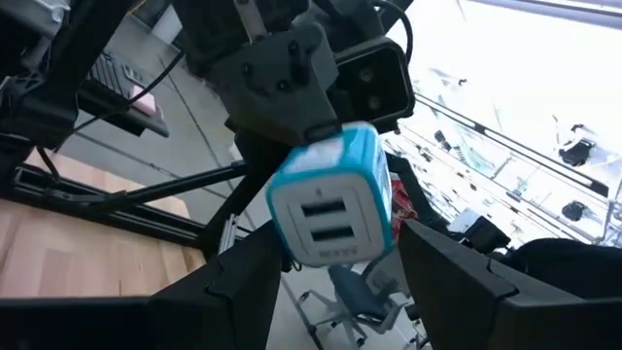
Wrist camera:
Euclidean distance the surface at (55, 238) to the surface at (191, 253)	257 millimetres
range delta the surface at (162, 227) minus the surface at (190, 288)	599 millimetres
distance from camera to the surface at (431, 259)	82 millimetres
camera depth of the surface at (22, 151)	445 millimetres
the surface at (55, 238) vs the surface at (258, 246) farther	The surface at (55, 238)
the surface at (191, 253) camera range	690 millimetres
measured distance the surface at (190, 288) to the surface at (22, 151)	552 millimetres
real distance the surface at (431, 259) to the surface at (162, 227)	680 millimetres
